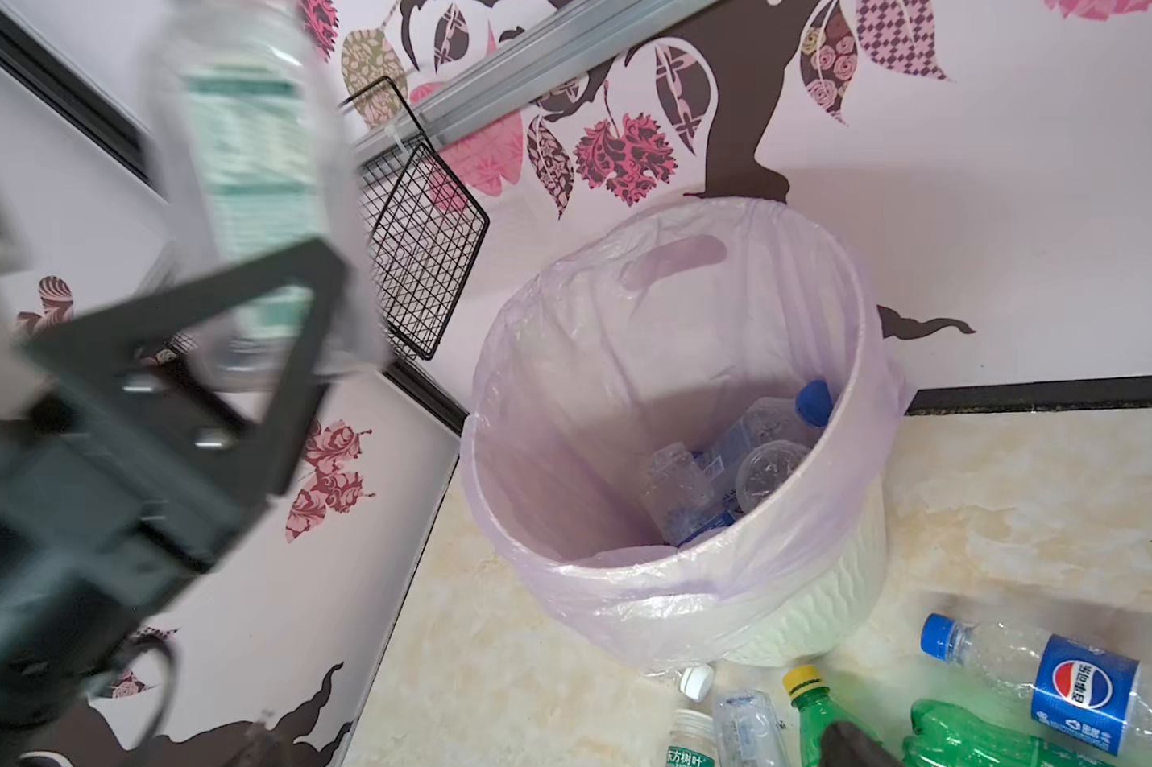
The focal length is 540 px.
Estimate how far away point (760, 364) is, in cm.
47.4
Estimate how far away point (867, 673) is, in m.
0.451
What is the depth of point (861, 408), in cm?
26.3
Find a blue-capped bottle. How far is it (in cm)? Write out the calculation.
Location: (1136, 709)
Edges: (1068, 735), (1105, 651)
Size in the image = √((1105 − 1068)² + (735 − 651)²) = 92 px
Real size ≈ 5.5 cm
Distance = focal length × real size ÷ size in the image = 540 × 5.5 ÷ 92 = 32.3 cm
